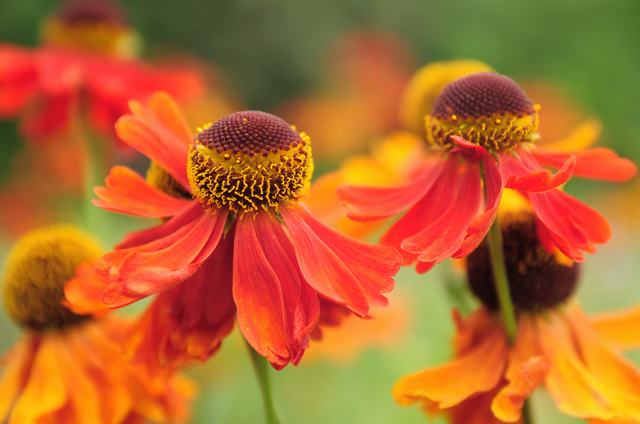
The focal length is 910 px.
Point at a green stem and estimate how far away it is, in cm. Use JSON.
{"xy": [502, 280], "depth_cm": 14.3}
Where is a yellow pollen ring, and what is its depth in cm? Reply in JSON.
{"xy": [249, 177], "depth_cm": 14.2}
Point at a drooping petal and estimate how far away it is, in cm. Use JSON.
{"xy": [289, 285], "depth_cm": 13.9}
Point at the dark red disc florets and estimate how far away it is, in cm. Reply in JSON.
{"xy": [250, 135], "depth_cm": 14.3}
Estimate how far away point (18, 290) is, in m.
0.174
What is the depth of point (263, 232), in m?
0.143
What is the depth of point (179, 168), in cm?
15.1
